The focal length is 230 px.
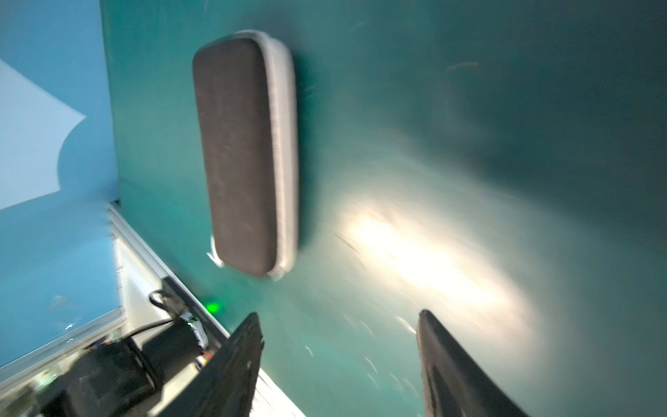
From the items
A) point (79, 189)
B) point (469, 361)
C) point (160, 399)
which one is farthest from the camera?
point (79, 189)

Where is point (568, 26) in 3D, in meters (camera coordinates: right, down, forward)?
(0.102, -0.069, 0.100)

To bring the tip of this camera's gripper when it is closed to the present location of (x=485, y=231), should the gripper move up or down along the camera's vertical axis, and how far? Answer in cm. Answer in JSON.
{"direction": "up", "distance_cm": 3.2}

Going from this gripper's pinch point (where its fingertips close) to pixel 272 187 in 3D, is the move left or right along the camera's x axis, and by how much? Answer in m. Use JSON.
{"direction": "left", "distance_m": 0.043}

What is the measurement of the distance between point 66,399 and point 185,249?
0.552ft

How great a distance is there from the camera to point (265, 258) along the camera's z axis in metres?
0.178

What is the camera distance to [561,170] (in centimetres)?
11.2

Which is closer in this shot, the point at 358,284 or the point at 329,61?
the point at 329,61

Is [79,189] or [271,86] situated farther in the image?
[79,189]

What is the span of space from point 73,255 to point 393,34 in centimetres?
68.6

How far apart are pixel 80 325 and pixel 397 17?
87.0 centimetres

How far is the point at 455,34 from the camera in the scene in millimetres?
121

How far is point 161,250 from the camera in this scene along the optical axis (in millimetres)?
385

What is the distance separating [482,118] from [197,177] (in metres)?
0.287

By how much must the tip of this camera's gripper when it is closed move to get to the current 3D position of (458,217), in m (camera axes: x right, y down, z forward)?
(0.074, -0.040, 0.045)

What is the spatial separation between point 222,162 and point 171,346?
28.6 cm

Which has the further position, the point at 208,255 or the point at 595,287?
the point at 208,255

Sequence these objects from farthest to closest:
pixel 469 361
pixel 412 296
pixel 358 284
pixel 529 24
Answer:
pixel 358 284, pixel 412 296, pixel 529 24, pixel 469 361

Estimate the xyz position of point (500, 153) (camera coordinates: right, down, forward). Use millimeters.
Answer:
(88, -21, 122)

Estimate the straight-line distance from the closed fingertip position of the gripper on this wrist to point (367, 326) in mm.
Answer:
114

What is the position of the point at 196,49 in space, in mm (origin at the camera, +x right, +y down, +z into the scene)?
(-134, -134, 228)

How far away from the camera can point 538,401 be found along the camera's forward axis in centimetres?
13.9

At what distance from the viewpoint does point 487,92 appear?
0.392 feet

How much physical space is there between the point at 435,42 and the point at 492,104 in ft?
0.143

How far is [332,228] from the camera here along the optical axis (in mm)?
189

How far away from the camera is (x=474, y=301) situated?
5.74 inches

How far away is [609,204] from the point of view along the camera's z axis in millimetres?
106
